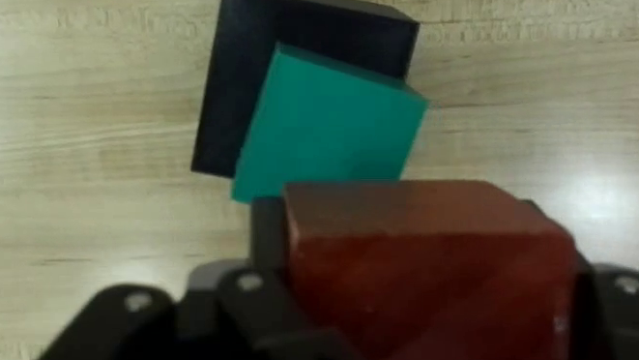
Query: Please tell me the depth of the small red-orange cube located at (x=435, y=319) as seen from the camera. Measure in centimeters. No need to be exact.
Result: 14
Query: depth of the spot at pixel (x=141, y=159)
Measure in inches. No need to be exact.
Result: 12
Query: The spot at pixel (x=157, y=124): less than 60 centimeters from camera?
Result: yes
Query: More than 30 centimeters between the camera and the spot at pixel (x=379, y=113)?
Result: no
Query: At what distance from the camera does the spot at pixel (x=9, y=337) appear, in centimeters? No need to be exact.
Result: 34
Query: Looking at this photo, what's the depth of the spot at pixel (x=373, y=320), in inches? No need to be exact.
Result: 5
